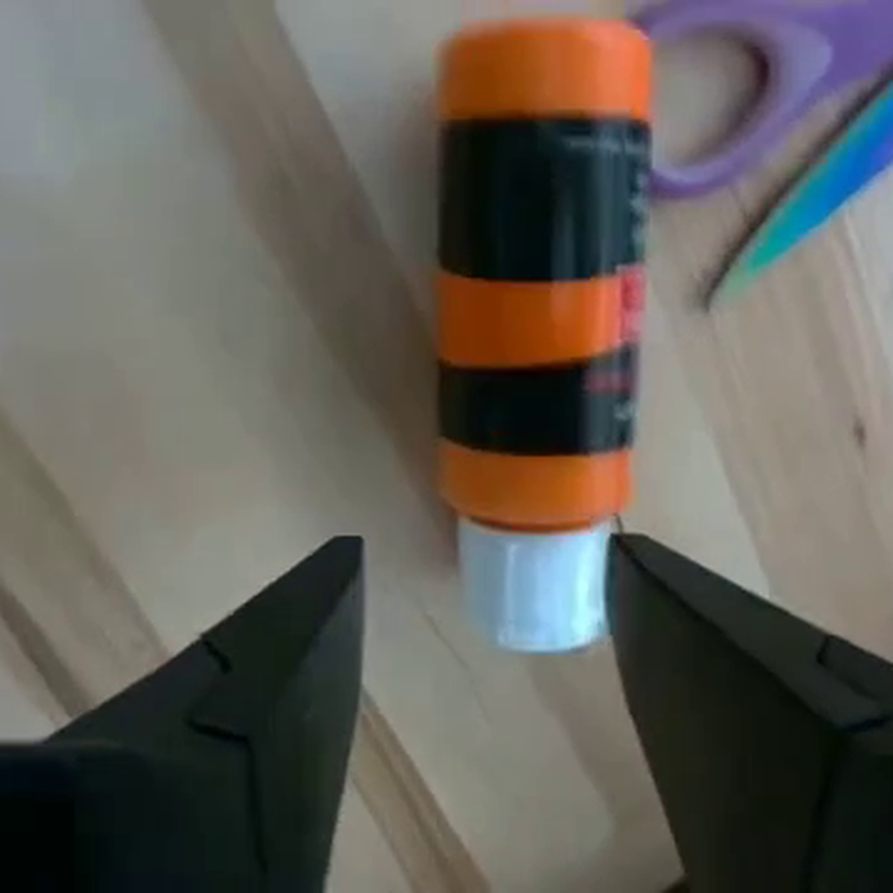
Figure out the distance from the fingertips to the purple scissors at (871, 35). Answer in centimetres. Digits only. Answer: 12.9
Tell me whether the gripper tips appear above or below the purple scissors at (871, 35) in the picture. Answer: below
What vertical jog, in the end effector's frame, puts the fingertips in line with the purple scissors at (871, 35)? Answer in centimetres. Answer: 7.4 up
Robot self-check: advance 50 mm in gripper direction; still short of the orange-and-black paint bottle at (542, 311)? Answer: no
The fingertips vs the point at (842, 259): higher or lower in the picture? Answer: lower
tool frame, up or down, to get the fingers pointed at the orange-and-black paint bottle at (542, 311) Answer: up
